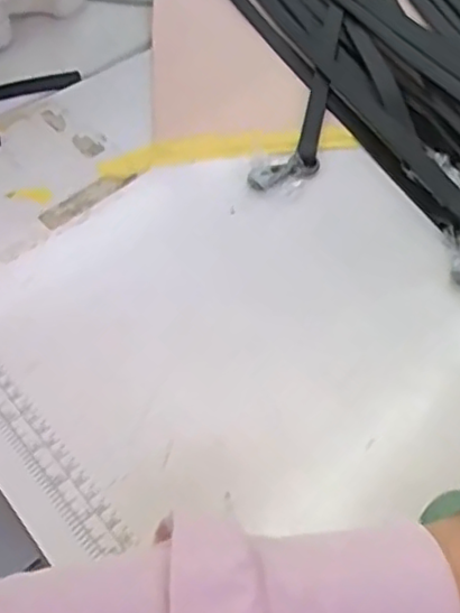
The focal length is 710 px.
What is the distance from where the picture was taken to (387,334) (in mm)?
442

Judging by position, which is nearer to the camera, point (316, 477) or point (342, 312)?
point (316, 477)

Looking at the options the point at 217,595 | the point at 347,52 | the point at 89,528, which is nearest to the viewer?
the point at 217,595

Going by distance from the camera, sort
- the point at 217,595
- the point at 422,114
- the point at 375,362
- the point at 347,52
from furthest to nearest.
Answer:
the point at 347,52 > the point at 422,114 > the point at 375,362 > the point at 217,595

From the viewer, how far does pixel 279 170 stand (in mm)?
527

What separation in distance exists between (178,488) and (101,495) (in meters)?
0.04

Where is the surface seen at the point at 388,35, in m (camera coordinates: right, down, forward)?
(0.143, -0.246, 0.642)

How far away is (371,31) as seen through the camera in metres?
0.64

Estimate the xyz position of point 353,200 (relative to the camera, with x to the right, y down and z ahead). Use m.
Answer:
(0.089, -0.078, 0.520)

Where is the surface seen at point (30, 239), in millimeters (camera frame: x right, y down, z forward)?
(-143, -48, 501)

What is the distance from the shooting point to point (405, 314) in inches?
17.82

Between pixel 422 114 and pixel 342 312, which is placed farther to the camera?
pixel 422 114

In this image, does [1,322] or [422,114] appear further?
[422,114]

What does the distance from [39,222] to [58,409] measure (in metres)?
0.16

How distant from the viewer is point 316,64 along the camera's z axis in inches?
24.46

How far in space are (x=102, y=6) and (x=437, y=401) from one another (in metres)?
0.54

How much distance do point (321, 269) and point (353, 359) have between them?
0.07m

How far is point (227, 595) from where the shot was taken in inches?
11.11

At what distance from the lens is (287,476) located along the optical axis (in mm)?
379

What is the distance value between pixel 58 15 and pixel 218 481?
21.71 inches

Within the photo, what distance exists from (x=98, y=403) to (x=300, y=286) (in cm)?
15.1

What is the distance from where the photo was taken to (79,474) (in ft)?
1.26

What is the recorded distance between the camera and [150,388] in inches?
16.25
